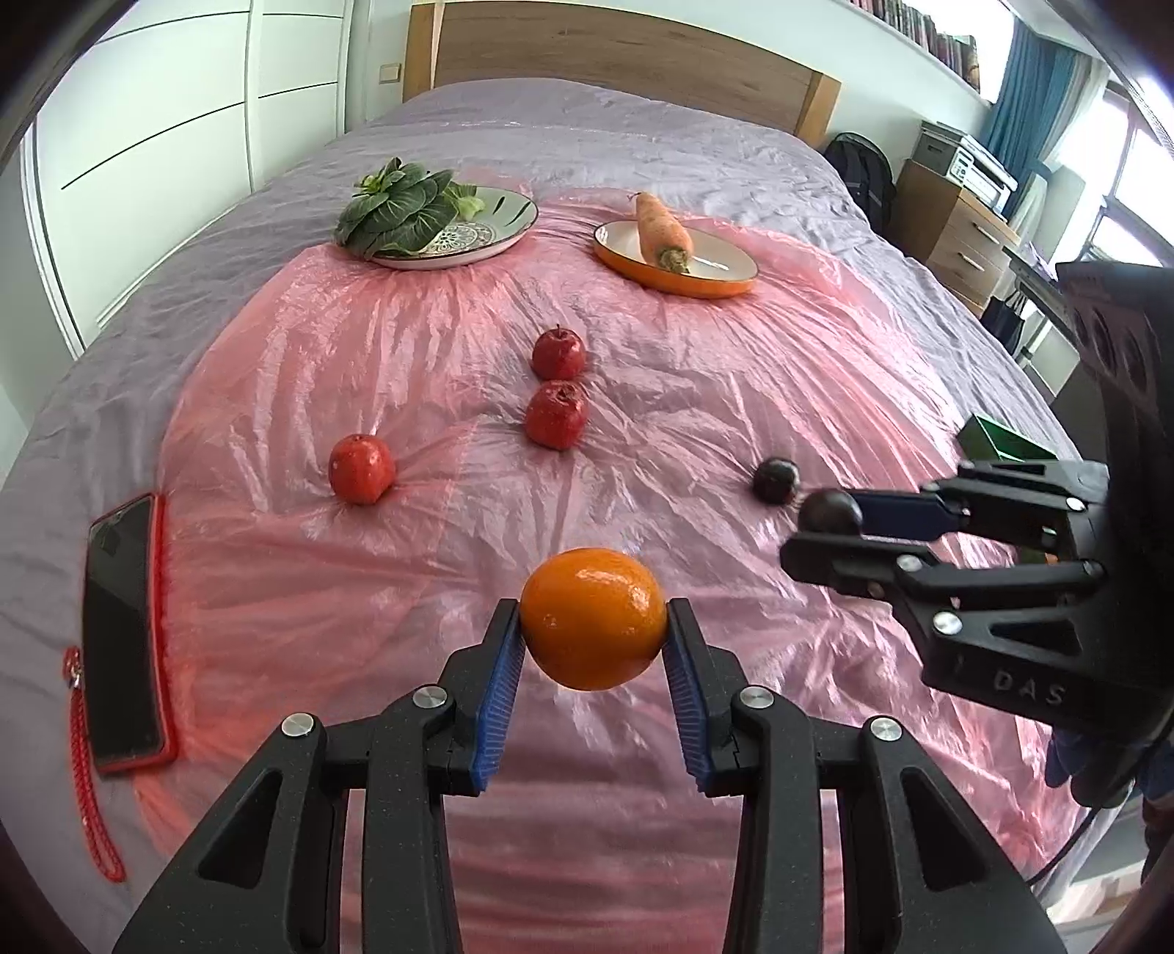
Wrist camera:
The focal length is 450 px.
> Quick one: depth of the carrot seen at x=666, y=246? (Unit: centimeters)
35.8 cm.
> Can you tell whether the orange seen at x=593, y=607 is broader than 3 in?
no
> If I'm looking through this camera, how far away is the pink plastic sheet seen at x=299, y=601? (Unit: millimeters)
The camera is 160 mm from the pink plastic sheet seen at x=299, y=601.
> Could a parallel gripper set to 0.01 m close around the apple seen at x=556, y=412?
no
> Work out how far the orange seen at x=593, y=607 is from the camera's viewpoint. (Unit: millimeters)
About 101 mm from the camera.
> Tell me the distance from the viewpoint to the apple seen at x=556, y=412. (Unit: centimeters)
Maybe 22.5 cm.
